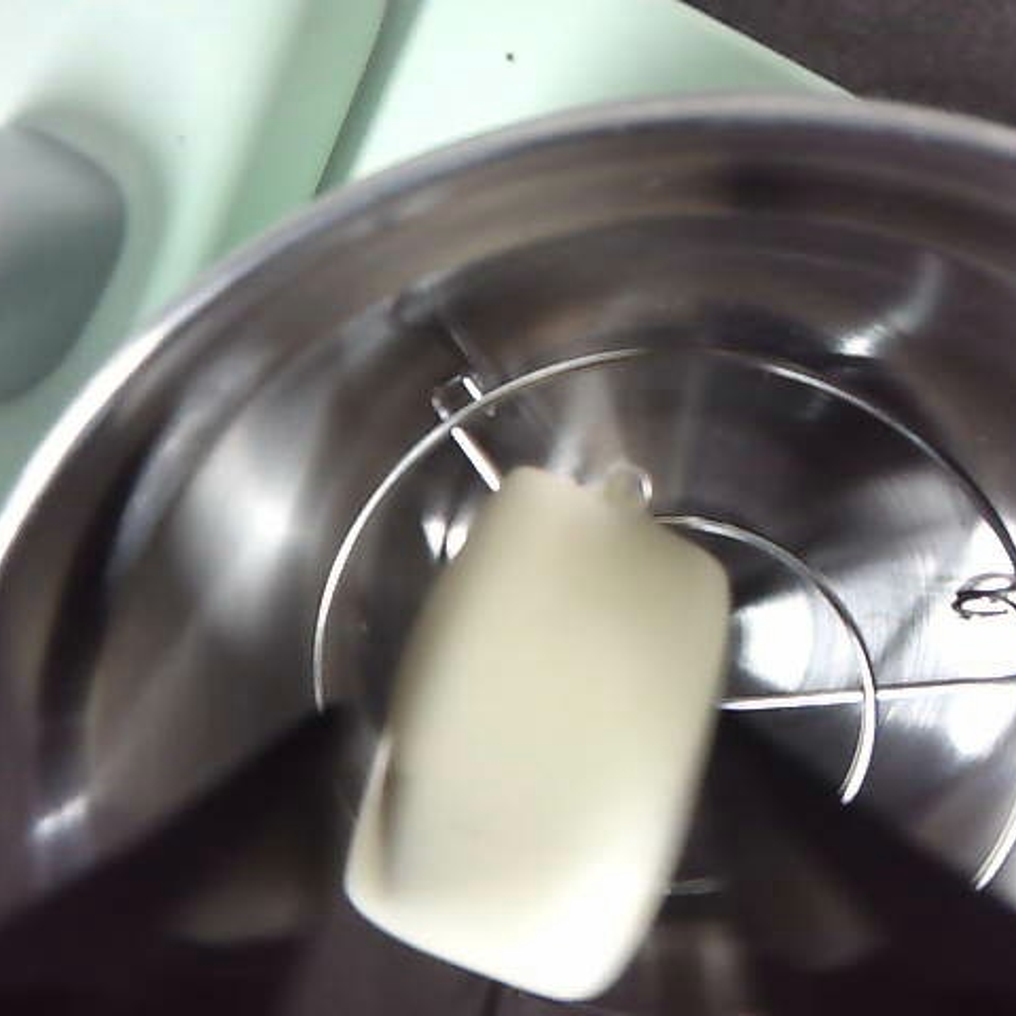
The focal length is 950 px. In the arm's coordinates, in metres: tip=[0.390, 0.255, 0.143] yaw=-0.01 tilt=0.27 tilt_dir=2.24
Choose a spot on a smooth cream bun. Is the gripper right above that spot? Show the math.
Smooth cream bun: at (545, 699)
Spot straight below the gripper: (526, 734)
Offset right in the image: about 0.005 m
Offset up in the image: about 0.013 m
Image right, in the arm's axes = (cos(yaw), sin(yaw)) = (cos(-0.01), sin(-0.01)) = (1.000, -0.010)
Image up, in the arm's axes = (-sin(yaw), cos(yaw)) = (0.010, 1.000)
Move = offset right * image right + offset up * image up = 0.005 * (1.000, -0.010) + 0.013 * (0.010, 1.000) = (0.005, 0.013) m
New position = tip + move = (0.390, 0.255) + (0.005, 0.013) = (0.395, 0.268) m
Length of the move = sqrt(0.005^2 + 0.013^2) = 0.014 m
Lined up (within 0.02 m)? 0.014 < 0.02, so yes
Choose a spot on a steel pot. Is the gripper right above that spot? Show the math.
Steel pot: at (142, 466)
Spot straight below the gripper: (526, 734)
Offset right in the image: about -0.039 m
Offset up in the image: about 0.036 m
Image right, in the arm's axes = (cos(yaw), sin(yaw)) = (cos(-0.01), sin(-0.01)) = (1.000, -0.010)
Image up, in the arm's axes = (-sin(yaw), cos(yaw)) = (0.010, 1.000)
Move = offset right * image right + offset up * image up = -0.039 * (1.000, -0.010) + 0.036 * (0.010, 1.000) = (-0.039, 0.036) m
New position = tip + move = (0.390, 0.255) + (-0.039, 0.036) = (0.351, 0.291) m
Length of the move = sqrt((-0.039)^2 + 0.036^2) = 0.053 m
Lined up (within 0.02 m)? 0.053 >= 0.02, so no
